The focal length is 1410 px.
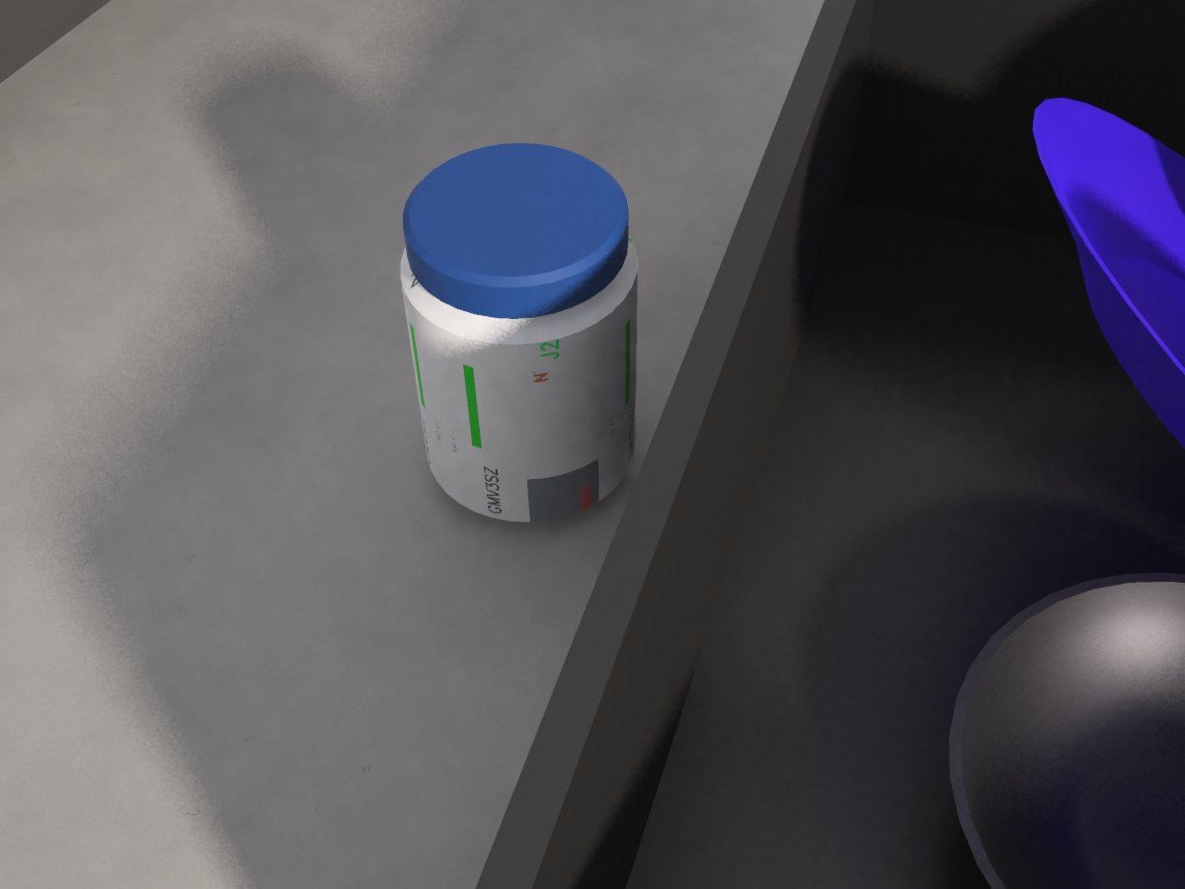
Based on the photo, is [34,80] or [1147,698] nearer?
[1147,698]

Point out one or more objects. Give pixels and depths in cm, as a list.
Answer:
- jar (522, 329): 38.2 cm

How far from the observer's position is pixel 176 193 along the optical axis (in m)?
0.562

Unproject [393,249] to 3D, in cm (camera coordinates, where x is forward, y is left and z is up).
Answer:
(53.7, 7.6, 7.4)

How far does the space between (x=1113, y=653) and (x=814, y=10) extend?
1.196 feet

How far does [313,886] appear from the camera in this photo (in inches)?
14.42

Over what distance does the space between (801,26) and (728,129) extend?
0.087 meters

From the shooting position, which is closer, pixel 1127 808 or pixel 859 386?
pixel 1127 808

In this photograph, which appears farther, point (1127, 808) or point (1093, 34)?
point (1093, 34)

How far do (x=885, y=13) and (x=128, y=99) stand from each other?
0.322m

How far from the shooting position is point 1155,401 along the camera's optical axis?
0.327 metres

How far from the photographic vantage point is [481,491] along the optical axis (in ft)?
1.419

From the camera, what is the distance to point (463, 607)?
1.393ft

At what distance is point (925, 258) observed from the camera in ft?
1.721

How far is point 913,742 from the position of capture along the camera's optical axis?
389mm

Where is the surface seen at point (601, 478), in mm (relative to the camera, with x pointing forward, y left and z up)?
(437, -3, -11)

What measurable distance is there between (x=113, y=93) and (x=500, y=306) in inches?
12.48

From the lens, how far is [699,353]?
0.325 metres
